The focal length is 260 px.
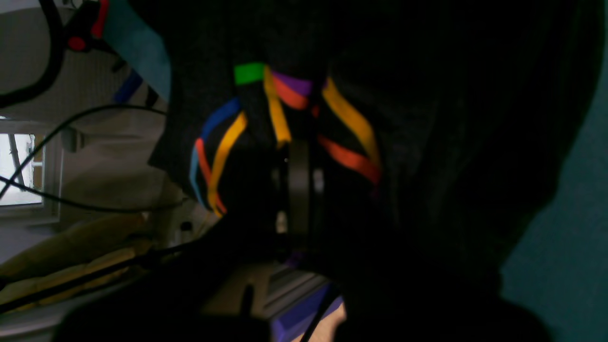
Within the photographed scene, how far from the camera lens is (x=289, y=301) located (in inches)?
10.68

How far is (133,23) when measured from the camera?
30.9 cm

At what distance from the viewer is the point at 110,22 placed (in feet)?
1.18

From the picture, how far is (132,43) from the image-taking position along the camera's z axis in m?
0.31

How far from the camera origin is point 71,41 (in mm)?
388

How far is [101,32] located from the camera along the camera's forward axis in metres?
0.38
